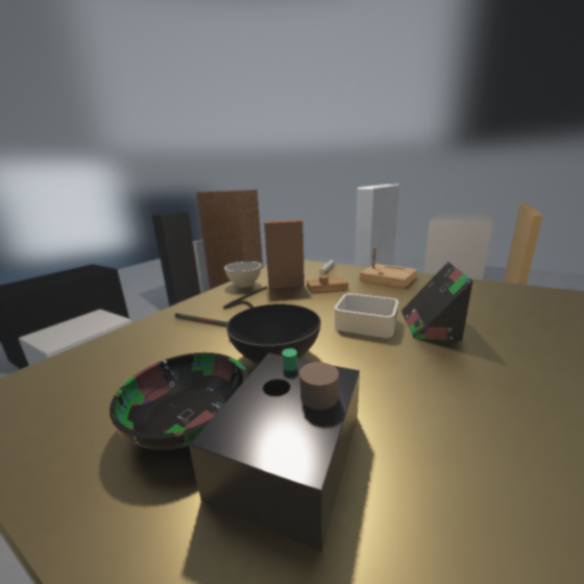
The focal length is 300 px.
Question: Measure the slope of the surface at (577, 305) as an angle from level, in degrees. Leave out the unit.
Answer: 0

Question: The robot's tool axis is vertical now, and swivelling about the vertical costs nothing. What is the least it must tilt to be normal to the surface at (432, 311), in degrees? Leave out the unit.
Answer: 54

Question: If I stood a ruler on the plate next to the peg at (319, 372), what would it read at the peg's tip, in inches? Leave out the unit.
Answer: 0.9

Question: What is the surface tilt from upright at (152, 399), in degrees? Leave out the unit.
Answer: 52

